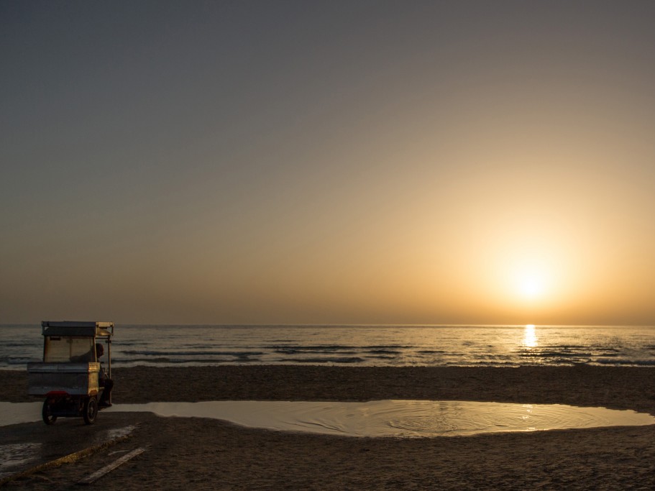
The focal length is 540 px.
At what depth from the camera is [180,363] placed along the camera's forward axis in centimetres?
4063

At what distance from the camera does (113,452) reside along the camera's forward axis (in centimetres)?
1150

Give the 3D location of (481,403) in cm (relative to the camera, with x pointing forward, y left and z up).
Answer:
(1980, -571, -587)

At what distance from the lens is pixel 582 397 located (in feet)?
69.0

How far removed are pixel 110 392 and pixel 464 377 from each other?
17946 mm

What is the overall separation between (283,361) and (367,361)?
7.12m

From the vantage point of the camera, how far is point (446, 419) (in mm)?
16388

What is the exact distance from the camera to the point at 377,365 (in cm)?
4063

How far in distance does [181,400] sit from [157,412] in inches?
120

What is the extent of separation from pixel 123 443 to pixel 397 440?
6.45 m

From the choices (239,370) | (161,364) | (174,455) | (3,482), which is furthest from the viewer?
(161,364)

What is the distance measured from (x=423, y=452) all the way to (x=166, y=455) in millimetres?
5428

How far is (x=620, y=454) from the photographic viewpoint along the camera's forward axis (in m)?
10.1

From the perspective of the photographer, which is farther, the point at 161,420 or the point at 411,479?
the point at 161,420

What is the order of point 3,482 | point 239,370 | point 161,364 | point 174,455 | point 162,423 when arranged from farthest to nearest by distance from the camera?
1. point 161,364
2. point 239,370
3. point 162,423
4. point 174,455
5. point 3,482

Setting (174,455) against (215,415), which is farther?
(215,415)

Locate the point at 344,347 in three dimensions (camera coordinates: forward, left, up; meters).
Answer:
(67.21, -2.09, -12.79)

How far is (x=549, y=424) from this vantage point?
1554cm

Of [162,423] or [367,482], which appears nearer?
[367,482]

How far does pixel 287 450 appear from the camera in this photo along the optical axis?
12.1 metres

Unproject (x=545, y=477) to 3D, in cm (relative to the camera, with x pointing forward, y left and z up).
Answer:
(864, -354, -377)

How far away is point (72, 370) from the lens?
14489 millimetres

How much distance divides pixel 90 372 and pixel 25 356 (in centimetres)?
3888
